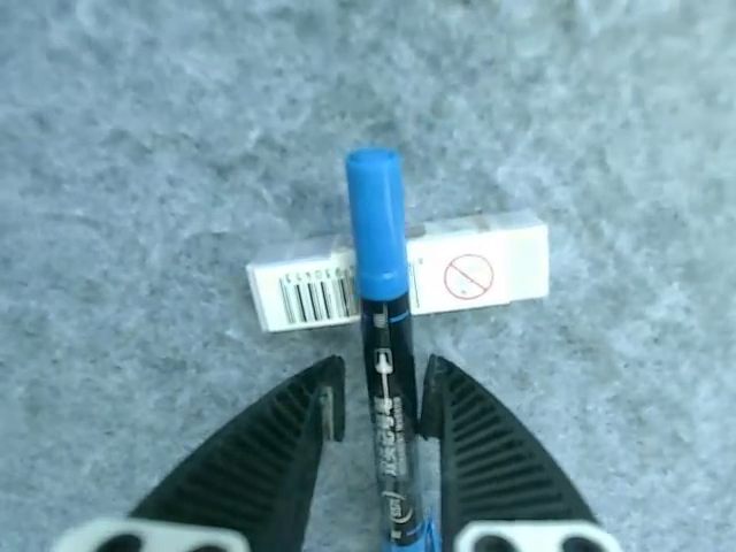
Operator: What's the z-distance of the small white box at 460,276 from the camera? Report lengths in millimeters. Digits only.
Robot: 103
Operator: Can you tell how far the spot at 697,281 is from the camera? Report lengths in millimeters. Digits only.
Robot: 119
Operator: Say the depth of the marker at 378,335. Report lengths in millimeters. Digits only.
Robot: 101
